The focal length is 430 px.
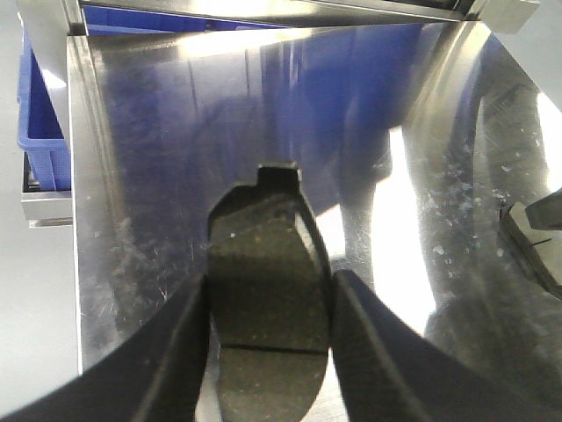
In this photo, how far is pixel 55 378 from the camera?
1.028m

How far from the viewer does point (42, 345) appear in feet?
3.495

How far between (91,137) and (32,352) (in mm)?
850

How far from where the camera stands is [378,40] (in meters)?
0.626

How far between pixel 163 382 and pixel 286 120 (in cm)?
44.8

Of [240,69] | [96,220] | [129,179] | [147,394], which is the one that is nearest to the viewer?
[147,394]

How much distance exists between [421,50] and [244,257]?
60.5 centimetres

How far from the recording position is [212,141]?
18.28 inches

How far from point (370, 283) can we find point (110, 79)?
35.9 cm

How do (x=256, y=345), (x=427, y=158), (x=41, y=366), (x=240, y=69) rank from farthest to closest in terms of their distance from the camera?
(x=41, y=366) > (x=240, y=69) > (x=427, y=158) > (x=256, y=345)

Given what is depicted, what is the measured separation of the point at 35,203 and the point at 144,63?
0.515 metres

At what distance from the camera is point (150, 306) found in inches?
13.86

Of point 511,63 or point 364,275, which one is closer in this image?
point 364,275

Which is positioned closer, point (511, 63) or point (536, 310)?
point (536, 310)

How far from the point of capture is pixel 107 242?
0.379 metres

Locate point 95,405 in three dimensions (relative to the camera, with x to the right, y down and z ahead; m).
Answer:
(-0.025, 0.031, 0.063)

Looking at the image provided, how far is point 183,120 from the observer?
476 mm

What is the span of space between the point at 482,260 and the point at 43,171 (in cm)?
78.0

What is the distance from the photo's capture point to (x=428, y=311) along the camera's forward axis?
1.268 ft

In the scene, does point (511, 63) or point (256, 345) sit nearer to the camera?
point (256, 345)

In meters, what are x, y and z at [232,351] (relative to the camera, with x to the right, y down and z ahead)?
(-0.010, 0.043, 0.117)

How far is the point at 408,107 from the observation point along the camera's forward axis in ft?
1.792

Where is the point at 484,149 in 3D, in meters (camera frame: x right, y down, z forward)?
(0.255, -0.051, 0.518)
